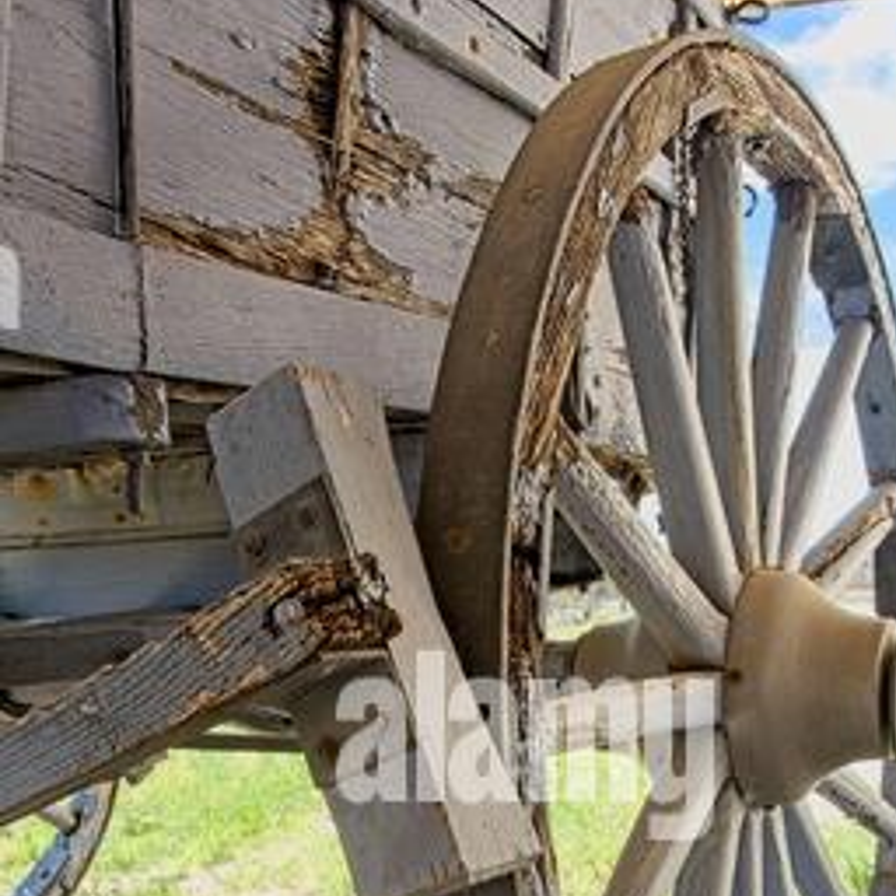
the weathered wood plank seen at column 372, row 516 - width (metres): 0.14
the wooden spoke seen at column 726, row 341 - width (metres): 0.05
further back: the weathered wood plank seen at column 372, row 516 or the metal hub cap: metal hub cap
